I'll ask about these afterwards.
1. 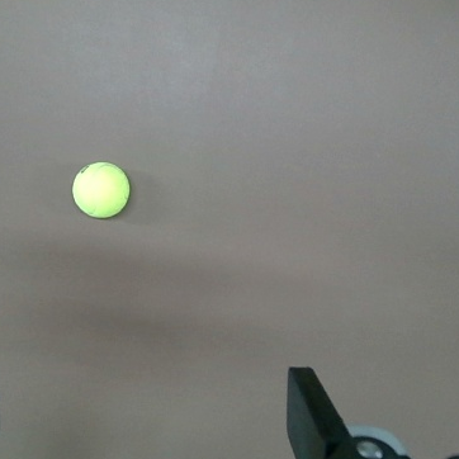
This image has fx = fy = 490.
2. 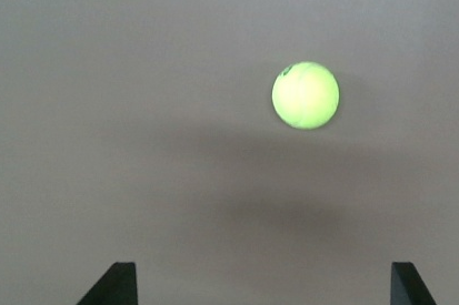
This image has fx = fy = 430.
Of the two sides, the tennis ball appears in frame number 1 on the left.
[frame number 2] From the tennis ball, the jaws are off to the left as seen in the photo.
